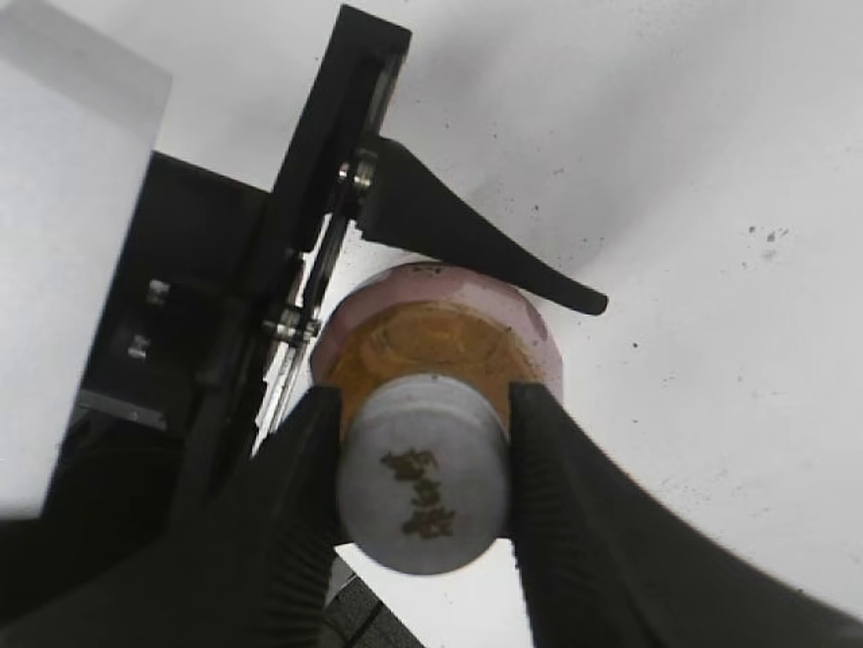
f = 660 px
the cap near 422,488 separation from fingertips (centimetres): 1.5
